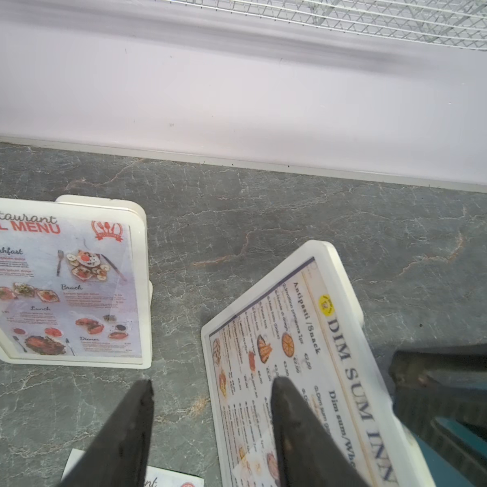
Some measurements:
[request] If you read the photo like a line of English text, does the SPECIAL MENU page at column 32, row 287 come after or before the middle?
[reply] before
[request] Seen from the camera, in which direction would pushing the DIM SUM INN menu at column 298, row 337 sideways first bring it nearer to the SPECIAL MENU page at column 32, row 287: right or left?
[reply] left
